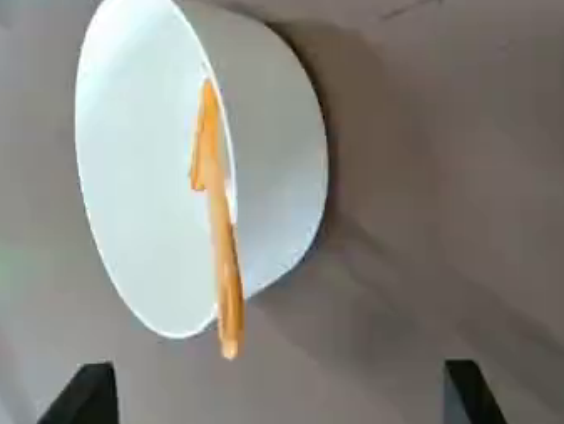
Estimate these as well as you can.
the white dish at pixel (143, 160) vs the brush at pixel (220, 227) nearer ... The brush.
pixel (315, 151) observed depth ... 8 inches.
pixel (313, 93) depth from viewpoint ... 8 inches.
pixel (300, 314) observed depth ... 10 inches.
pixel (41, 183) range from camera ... 18 inches.
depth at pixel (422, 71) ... 7 inches.
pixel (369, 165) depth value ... 8 inches.
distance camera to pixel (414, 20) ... 7 inches.
